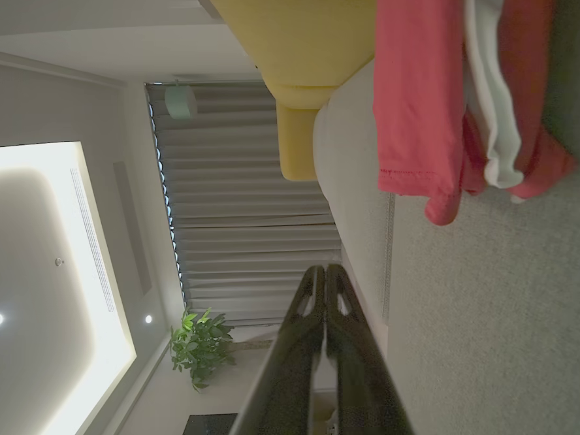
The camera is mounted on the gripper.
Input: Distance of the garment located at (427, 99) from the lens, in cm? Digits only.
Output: 16.0
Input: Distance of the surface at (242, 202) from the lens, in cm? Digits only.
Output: 386.3
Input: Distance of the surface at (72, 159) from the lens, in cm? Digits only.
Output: 293.7
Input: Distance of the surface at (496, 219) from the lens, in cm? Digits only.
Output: 16.8
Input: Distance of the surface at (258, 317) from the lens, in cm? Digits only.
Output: 423.0
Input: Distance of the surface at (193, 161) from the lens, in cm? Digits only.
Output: 376.9
